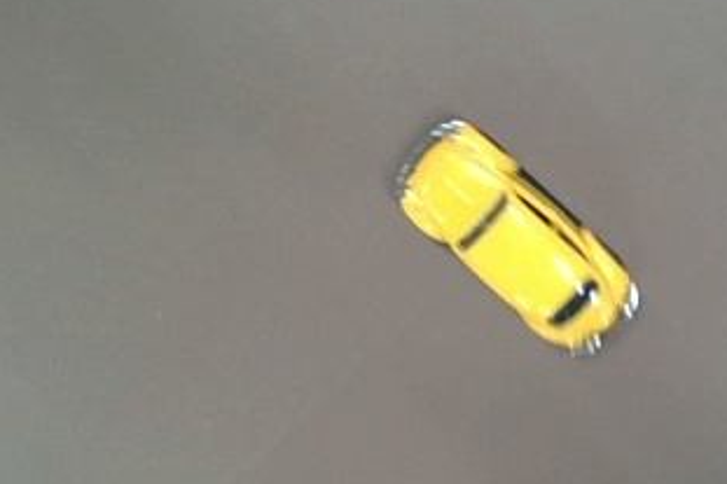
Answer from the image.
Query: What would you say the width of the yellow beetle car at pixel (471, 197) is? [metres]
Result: 0.045m
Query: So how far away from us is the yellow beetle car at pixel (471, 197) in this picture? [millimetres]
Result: 366mm
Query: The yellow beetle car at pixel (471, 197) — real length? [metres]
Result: 0.114m
